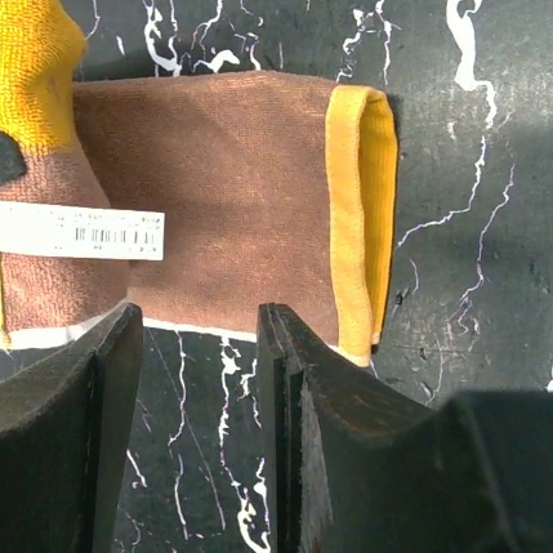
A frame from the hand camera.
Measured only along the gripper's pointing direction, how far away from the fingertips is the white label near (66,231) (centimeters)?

3.5 centimetres

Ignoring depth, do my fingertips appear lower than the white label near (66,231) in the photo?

yep

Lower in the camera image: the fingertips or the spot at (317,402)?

the spot at (317,402)

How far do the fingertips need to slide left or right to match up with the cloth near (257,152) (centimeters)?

right 2.3 centimetres

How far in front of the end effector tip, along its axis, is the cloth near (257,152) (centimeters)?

11.4 centimetres

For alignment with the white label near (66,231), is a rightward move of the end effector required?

nope

